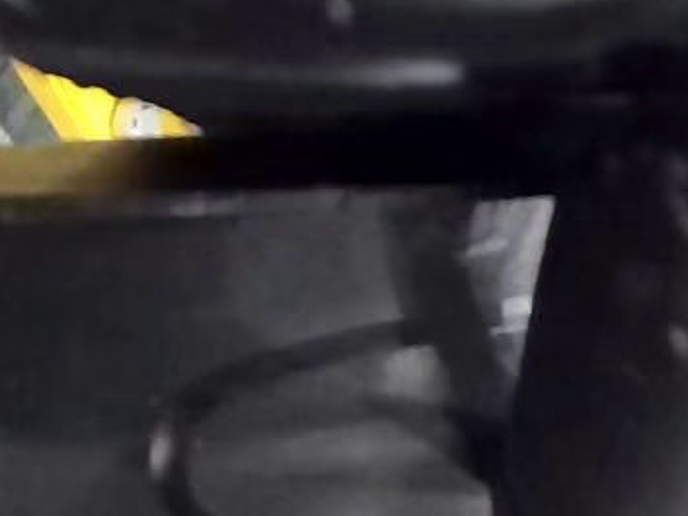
Operator: Figure out whether pixel [382, 108] or pixel [246, 254] is nearer the camera.
Robot: pixel [382, 108]
Operator: Need to know the nearer one: pixel [190, 244] or pixel [472, 185].
Robot: pixel [472, 185]
Operator: What's the camera's distance to pixel [544, 310] (centimeters)? Round it. Just the number.
Robot: 7
Operator: what's the real distance pixel [382, 108] to pixel [285, 382]
In centimeters, please. Round it. Just the number.
Robot: 6
